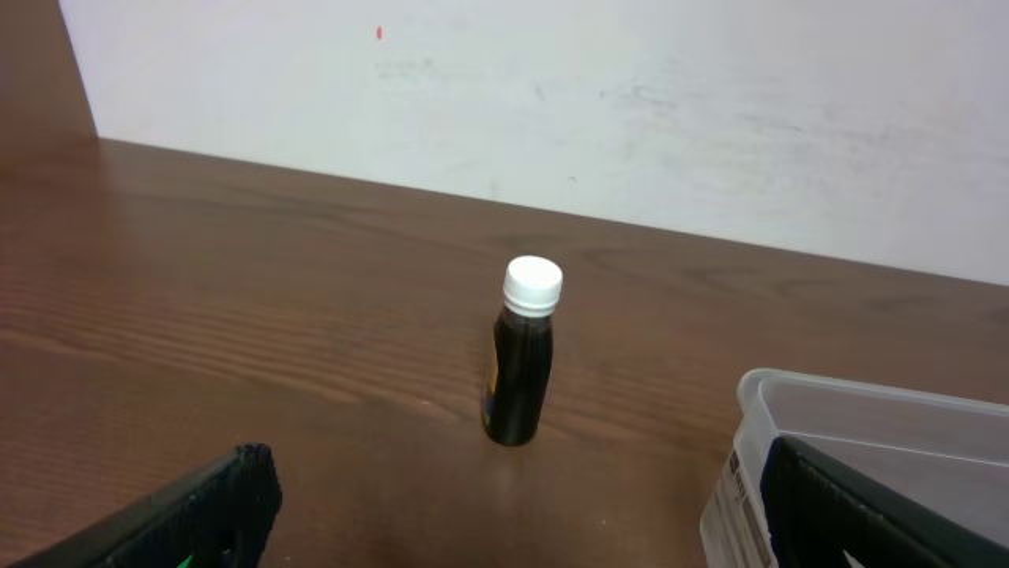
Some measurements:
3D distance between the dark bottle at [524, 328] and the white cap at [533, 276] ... 2.8 cm
